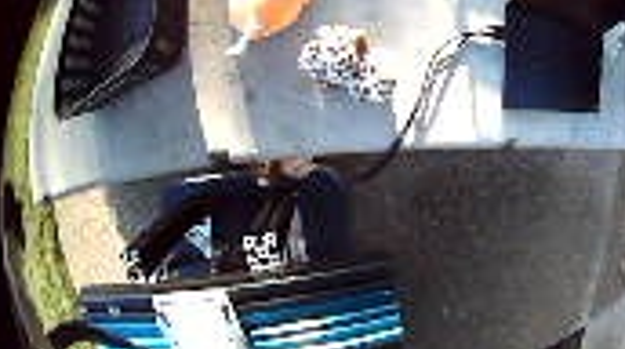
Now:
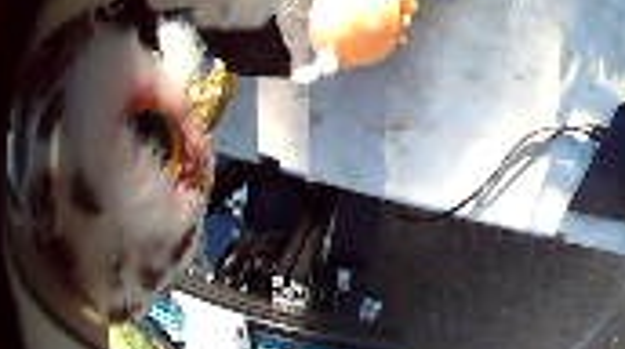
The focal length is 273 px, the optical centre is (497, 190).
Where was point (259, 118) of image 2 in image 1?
[202, 118]
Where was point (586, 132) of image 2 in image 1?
[488, 34]
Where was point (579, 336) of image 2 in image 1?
[588, 274]
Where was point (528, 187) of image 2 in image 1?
[459, 97]
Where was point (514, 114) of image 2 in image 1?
[419, 37]
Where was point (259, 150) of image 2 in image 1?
[209, 150]
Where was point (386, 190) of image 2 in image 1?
[329, 142]
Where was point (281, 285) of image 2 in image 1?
[254, 246]
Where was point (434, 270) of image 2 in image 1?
[421, 257]
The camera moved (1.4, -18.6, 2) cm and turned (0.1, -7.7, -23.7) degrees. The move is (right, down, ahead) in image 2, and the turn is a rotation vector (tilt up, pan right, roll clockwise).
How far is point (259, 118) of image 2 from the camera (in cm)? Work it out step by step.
Same point in image 1: (202, 118)
Lens distortion: too large to triangulate
Depth ≈ 33.3 cm
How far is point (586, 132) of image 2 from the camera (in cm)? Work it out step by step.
Same point in image 1: (488, 34)
Lens distortion: too large to triangulate
Depth ≈ 50.2 cm
